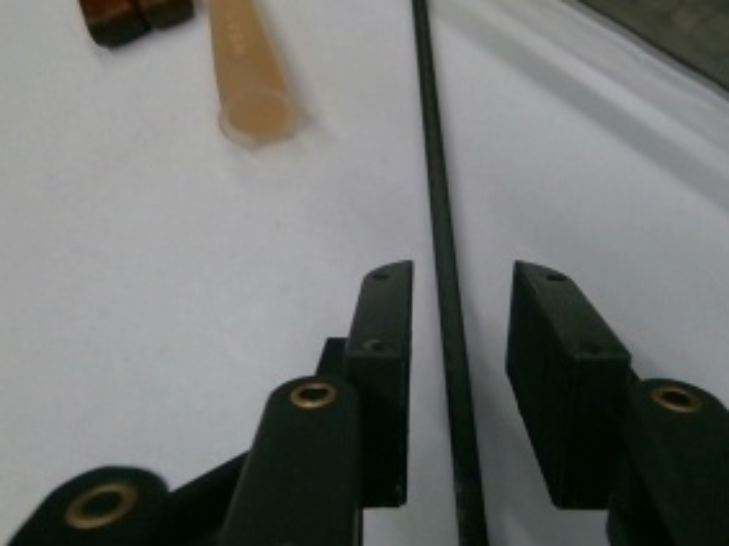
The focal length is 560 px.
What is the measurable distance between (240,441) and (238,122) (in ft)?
0.27

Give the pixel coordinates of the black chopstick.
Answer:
[436,199]

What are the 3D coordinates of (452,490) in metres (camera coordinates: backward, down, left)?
(-0.114, 0.045, -0.018)

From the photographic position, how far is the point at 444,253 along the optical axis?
136 mm

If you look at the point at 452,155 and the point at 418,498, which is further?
the point at 452,155

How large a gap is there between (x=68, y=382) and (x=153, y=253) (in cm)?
3.7

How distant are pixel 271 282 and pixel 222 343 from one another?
0.062ft

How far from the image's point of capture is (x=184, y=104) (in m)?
0.17

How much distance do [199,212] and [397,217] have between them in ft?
0.17

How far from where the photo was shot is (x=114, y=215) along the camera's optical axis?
15.7 cm

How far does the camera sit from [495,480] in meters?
0.11

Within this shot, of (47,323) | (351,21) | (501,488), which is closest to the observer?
(501,488)

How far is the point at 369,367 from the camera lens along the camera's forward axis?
0.239 ft

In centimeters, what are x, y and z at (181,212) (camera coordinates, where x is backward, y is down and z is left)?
(-15.4, -1.6, 4.9)

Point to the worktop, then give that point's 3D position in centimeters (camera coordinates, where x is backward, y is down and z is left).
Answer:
[55, 276], at (-15.1, 0.1, 8.0)

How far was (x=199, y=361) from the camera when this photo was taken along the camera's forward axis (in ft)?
0.44

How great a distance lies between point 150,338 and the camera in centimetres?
13.9

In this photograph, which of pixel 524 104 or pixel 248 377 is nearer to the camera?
pixel 248 377

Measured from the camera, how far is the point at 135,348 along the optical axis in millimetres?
139
